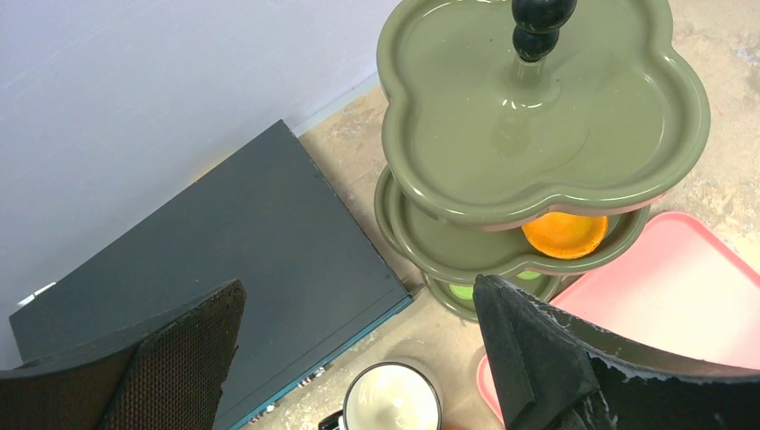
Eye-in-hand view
Q: If a printer prints this photo starting from its top edge, which of the shiny black knob @ (542, 24) or the white mug @ (392, 402) gets printed first?
A: the shiny black knob
Q: If this photo were converted to a disparity image with closer points shown lighter, which would be lighter, the white mug @ (392, 402) or the shiny black knob @ (542, 24)?
A: the shiny black knob
Q: Relative to the shiny black knob @ (542, 24), does the white mug @ (392, 402) belong to the foreground or the background of the shot?
A: the background
Q: Suppose the gripper picks items starting from the bottom of the frame and working up. Which of the shiny black knob @ (542, 24) or the white mug @ (392, 402) does it pick second?
A: the shiny black knob
Q: If the white mug @ (392, 402) were knocked directly away from the shiny black knob @ (542, 24), would it slide toward the right or left edge of the picture?
A: left
Q: If the gripper and the shiny black knob @ (542, 24) were listed in the camera's left-to-right order, would the shiny black knob @ (542, 24) come last?
A: yes
